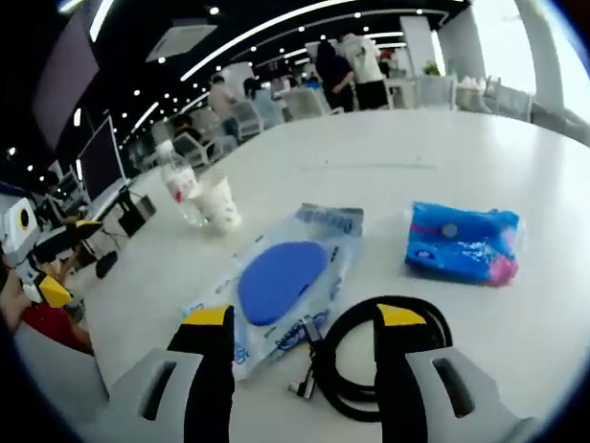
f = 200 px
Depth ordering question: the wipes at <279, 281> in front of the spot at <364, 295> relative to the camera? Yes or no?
no
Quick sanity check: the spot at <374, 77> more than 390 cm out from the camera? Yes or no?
no
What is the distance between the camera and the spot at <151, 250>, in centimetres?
36 cm
